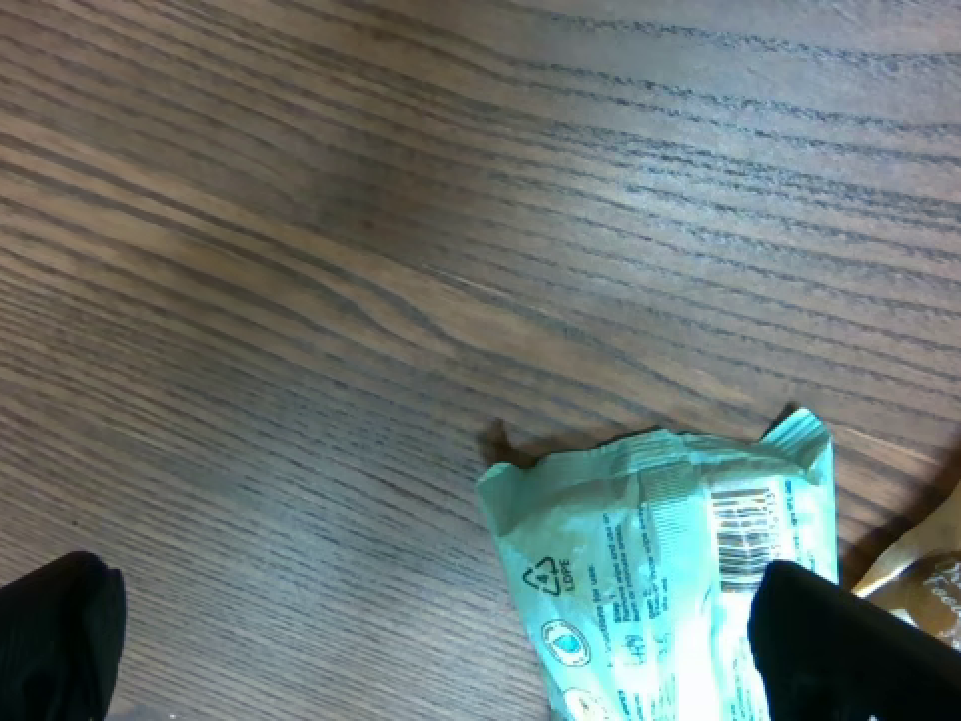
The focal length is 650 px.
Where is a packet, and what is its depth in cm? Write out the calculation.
Location: (643, 527)
Edge pixels: (514, 604), (835, 556)
Size in the image = √((835 - 514)² + (604 - 556)²) = 325 px
True size ≈ 7.6 cm
Distance = focal length × true size / size in the image = 650 × 7.6 / 325 = 15.2 cm
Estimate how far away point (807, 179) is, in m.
0.144
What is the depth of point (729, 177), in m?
0.146
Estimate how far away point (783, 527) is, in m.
0.148
